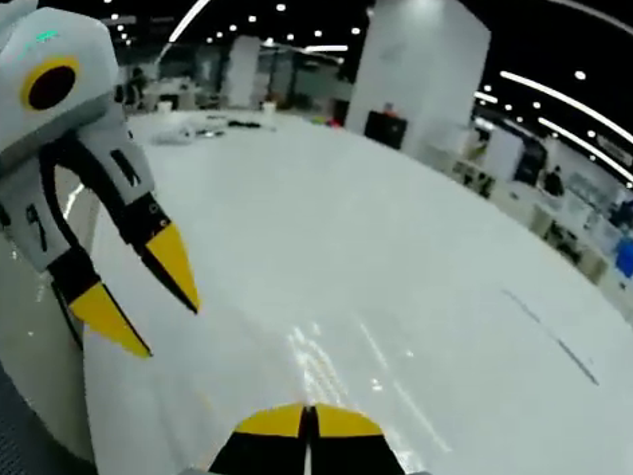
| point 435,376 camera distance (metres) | 0.23 |
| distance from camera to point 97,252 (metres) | 0.27 |
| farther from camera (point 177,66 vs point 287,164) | point 177,66 |
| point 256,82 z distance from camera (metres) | 4.58 |
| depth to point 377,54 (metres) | 2.46 |
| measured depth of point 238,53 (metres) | 4.21 |
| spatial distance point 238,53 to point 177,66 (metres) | 1.10 |
